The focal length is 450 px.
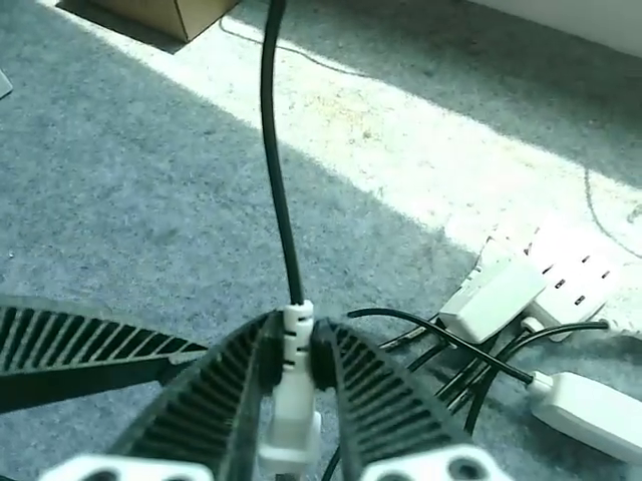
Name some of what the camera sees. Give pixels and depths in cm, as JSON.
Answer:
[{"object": "carpet", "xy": [120, 181], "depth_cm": 30.1}]

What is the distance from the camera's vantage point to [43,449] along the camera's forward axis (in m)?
0.213

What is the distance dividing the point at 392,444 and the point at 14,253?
28.0 centimetres

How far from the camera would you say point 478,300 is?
0.704 ft

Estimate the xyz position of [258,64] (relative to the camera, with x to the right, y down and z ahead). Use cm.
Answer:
(-5.9, -14.2, 36.4)

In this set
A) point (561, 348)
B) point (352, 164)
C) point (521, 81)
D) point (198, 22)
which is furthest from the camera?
point (198, 22)

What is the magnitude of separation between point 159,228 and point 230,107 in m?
0.113

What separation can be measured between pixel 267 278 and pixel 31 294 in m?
0.133

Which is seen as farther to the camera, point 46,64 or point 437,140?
point 46,64

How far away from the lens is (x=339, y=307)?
0.248 metres

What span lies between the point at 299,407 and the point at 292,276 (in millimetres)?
34

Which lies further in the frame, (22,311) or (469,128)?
(469,128)

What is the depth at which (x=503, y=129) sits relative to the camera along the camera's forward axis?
0.318m

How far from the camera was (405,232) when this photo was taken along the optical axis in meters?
0.273

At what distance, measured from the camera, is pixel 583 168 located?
0.297m

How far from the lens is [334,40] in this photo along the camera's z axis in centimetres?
37.9

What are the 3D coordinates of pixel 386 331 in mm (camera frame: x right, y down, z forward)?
(29, 48, 240)

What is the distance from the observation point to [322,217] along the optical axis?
0.921ft
